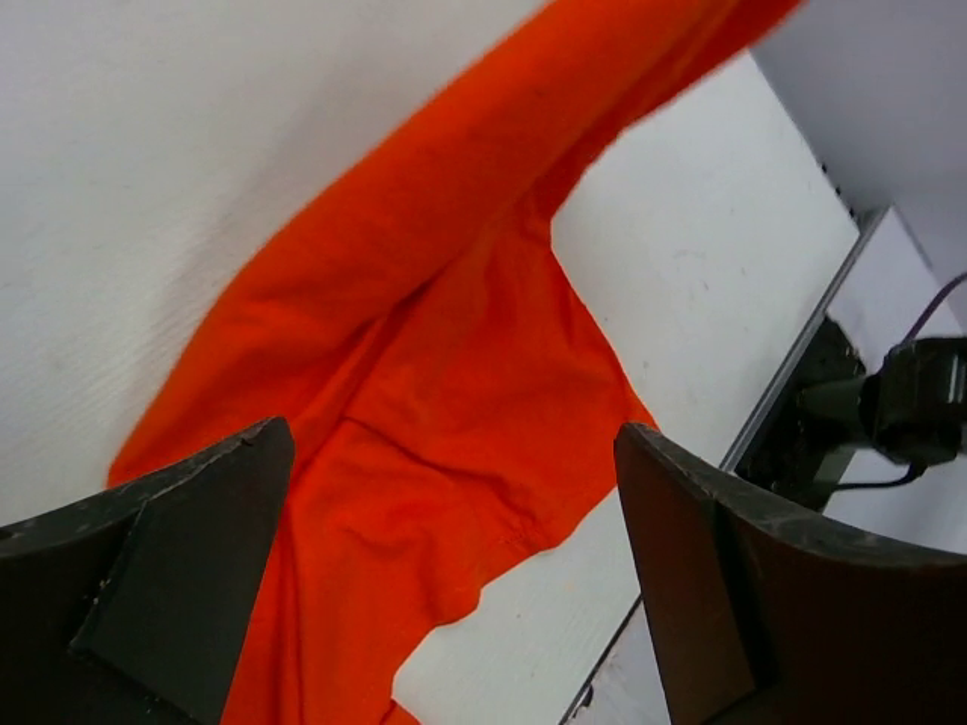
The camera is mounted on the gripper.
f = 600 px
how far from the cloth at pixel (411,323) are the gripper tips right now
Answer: 19.0 cm in a straight line.
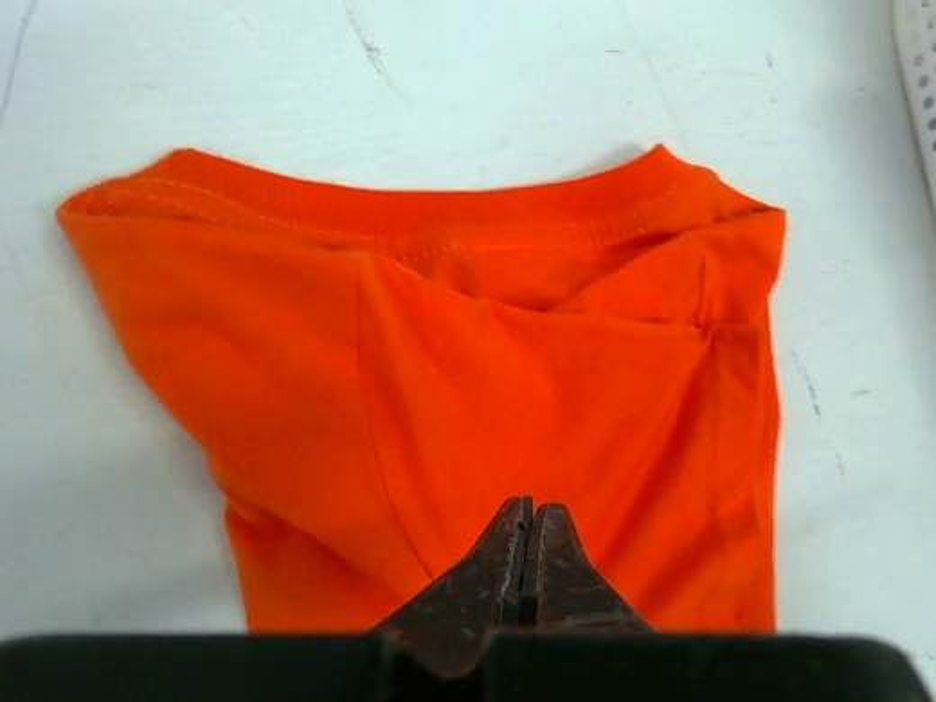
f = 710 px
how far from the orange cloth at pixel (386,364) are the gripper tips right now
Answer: 10.3 cm in a straight line.
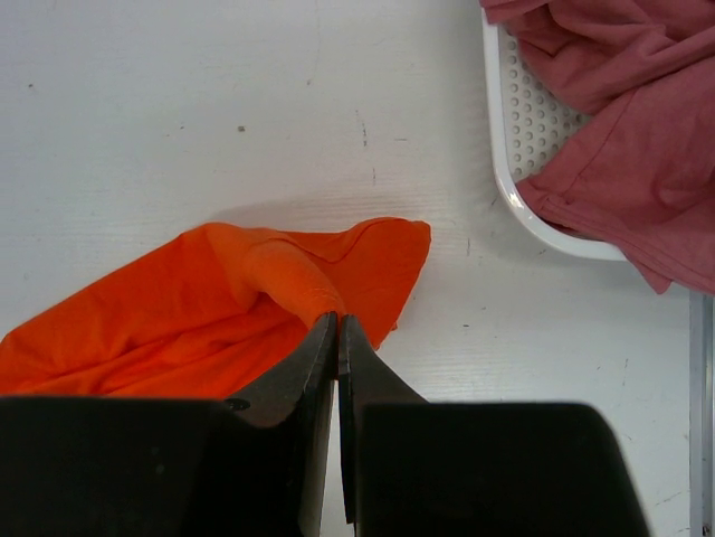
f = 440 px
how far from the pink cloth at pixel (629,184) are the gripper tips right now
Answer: 29.5 cm in a straight line.
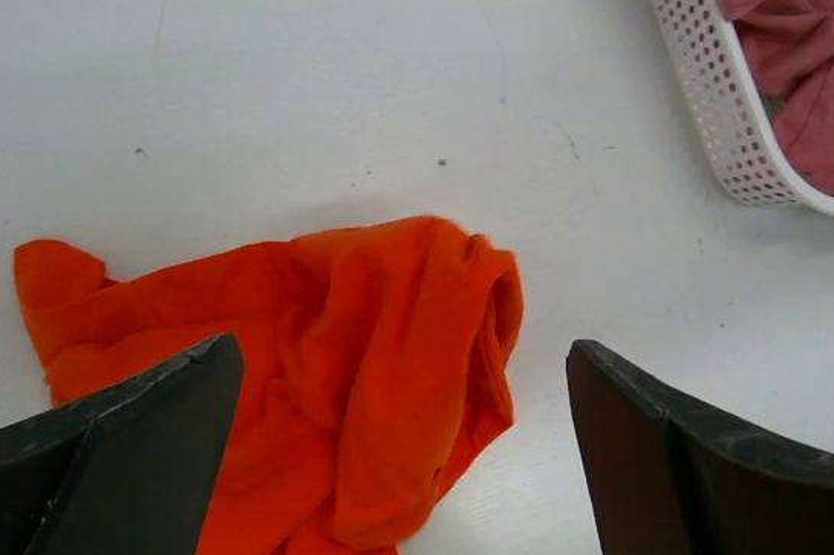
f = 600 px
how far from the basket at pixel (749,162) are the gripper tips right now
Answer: 40.9 cm in a straight line.
